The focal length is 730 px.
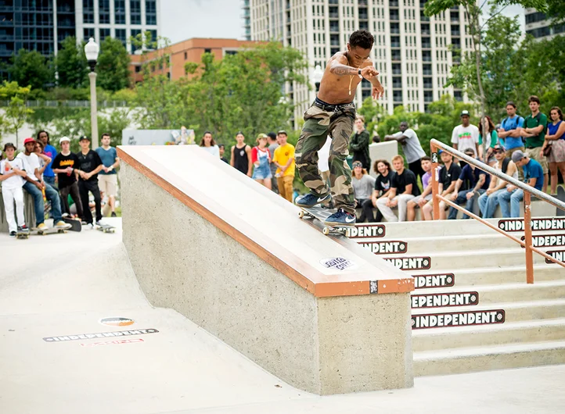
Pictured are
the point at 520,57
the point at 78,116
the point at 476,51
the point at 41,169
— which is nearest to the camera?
the point at 41,169

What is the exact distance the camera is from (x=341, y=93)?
697 centimetres

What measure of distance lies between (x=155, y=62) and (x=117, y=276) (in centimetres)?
4943

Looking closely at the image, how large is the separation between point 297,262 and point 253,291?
1.83 ft

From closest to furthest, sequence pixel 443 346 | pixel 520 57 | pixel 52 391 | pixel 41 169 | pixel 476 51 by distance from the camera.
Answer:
pixel 52 391, pixel 443 346, pixel 41 169, pixel 476 51, pixel 520 57

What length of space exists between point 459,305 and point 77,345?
3825 mm

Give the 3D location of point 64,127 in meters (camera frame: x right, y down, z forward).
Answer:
(-22.99, -8.38, 77.31)

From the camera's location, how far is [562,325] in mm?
7457

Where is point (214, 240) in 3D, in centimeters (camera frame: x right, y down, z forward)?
(-62, 30, 668)

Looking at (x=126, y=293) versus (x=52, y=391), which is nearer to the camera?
(x=52, y=391)

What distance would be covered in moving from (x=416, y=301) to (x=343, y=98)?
2.21 metres

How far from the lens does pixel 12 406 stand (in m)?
5.04

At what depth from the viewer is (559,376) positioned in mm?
6426

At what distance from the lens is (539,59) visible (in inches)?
1212

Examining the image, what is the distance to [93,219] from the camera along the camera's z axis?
13.9m

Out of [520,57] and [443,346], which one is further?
[520,57]

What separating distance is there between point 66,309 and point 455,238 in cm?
455

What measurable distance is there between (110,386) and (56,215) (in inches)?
281

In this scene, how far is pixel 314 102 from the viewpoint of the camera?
7.14m

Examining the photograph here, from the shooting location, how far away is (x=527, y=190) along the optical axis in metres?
7.84

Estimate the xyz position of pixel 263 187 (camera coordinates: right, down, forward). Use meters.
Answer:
(-0.22, -0.22, 8.25)

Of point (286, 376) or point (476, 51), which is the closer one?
point (286, 376)

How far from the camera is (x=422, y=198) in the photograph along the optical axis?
36.7 ft
